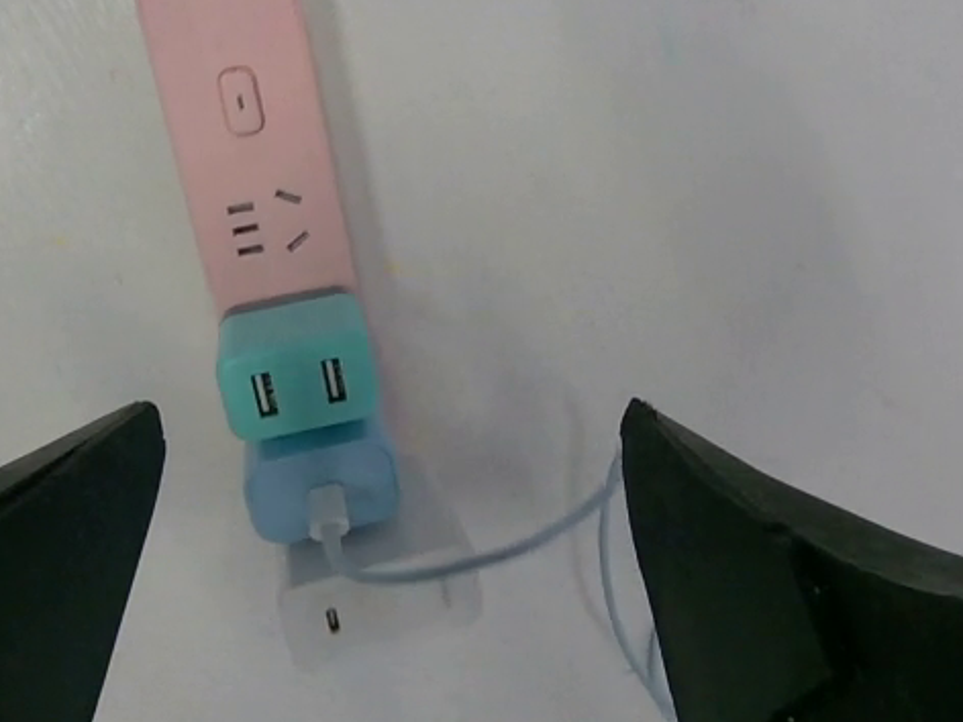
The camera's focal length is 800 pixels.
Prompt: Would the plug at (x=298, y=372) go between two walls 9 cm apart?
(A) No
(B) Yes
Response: B

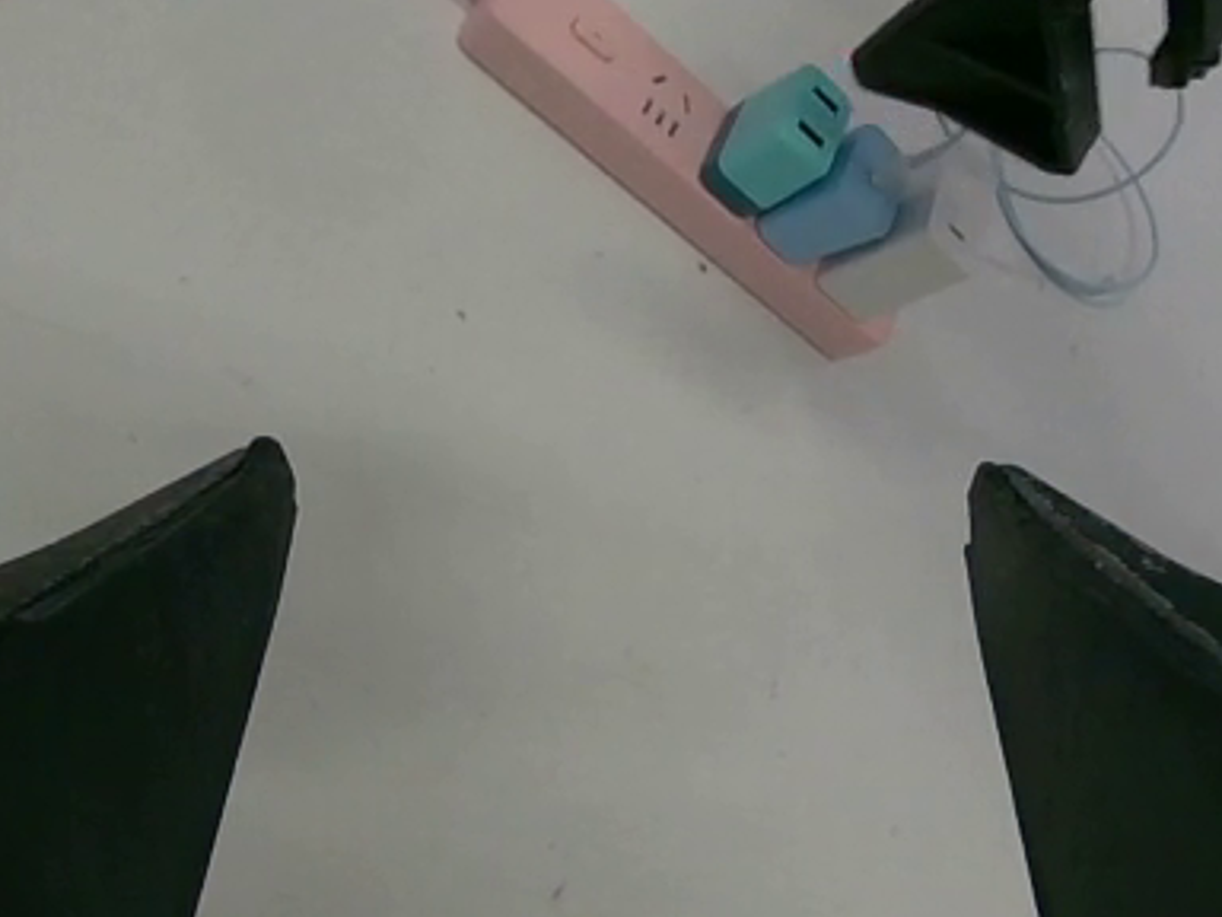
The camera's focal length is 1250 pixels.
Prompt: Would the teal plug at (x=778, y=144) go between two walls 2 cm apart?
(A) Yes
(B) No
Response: B

